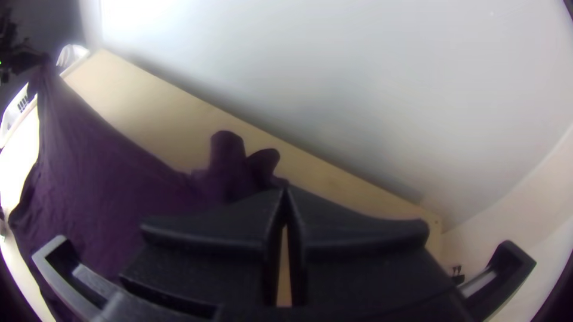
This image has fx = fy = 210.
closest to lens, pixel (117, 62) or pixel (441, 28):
pixel (441, 28)
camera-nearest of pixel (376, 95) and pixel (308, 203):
pixel (308, 203)
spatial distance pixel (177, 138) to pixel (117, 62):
41.5 centimetres
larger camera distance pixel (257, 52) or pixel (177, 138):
pixel (257, 52)
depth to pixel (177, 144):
34.6 centimetres
